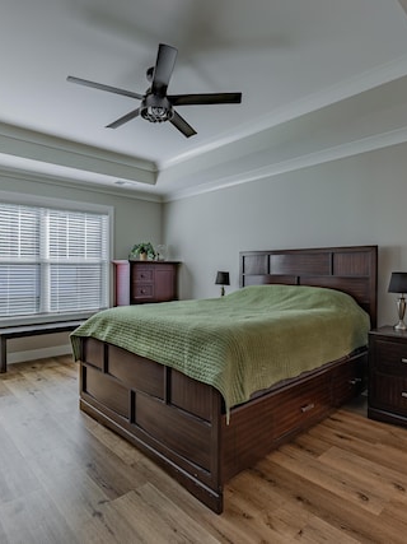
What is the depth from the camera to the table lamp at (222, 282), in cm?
488.7
